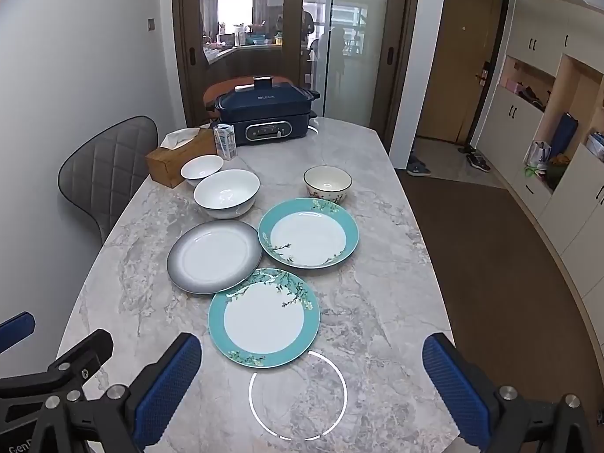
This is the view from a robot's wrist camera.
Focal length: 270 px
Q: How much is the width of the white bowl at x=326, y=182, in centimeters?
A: 11.5 centimeters
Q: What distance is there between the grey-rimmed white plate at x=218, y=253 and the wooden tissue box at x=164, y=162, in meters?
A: 0.342 meters
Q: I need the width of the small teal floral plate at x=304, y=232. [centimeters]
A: 21.0 centimeters
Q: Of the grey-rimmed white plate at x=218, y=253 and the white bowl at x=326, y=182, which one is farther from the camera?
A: The white bowl
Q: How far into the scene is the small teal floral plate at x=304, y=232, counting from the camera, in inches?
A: 23.3 inches
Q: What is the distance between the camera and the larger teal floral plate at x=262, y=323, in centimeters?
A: 44.5 centimeters
